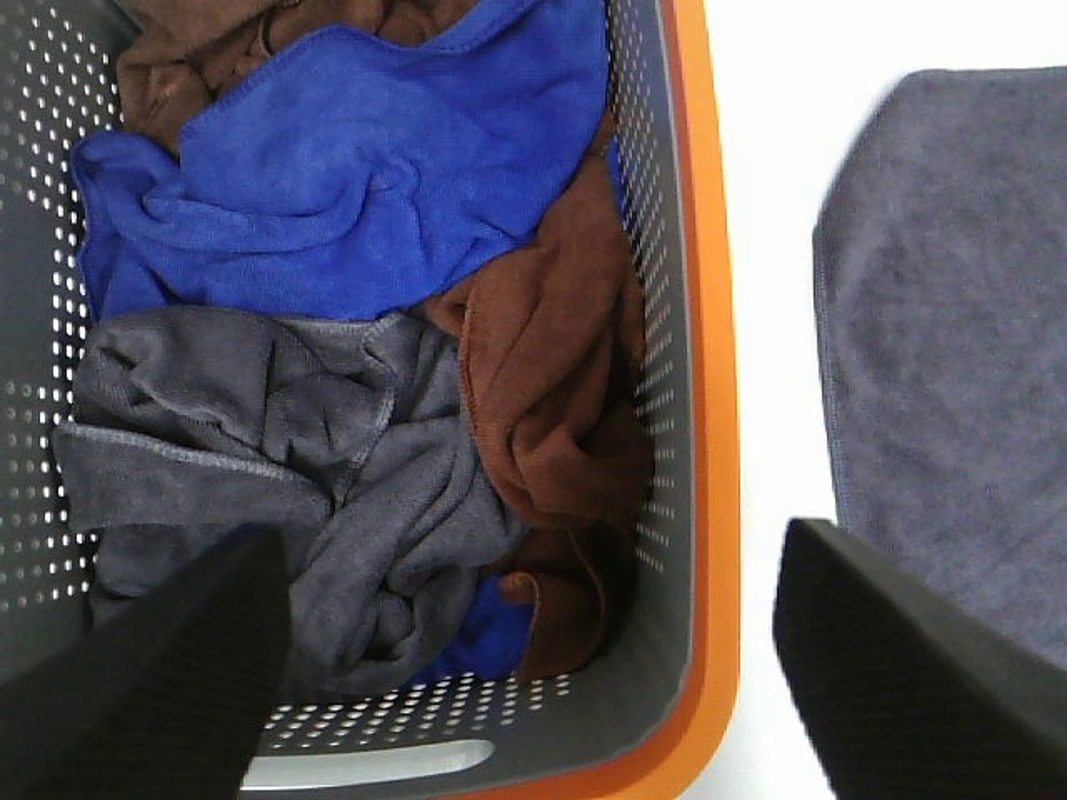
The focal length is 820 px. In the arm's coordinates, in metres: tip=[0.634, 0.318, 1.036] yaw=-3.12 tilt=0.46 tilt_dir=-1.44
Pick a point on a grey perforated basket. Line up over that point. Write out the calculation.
Grey perforated basket: at (460, 734)
Going straight down, the gripper lands at: (547, 496)
Offset right in the image ≈ -0.030 m
Offset up in the image ≈ -0.082 m
Image right, in the arm's axes = (cos(yaw), sin(yaw)) = (cos(-3.12), sin(-3.12)) = (-1.000, -0.022)
Image up, in the arm's axes = (-sin(yaw), cos(yaw)) = (0.022, -1.000)
Move = offset right * image right + offset up * image up = -0.030 * (-1.000, -0.022) + (-0.082) * (0.022, -1.000) = (0.028, 0.083) m
Goal = tip + move = (0.634, 0.318) + (0.028, 0.083) = (0.662, 0.401) m
Length of the move = sqrt(0.028^2 + 0.083^2) = 0.088 m
Lined up before the move (within 0.02 m)? 0.088 >= 0.02, so no
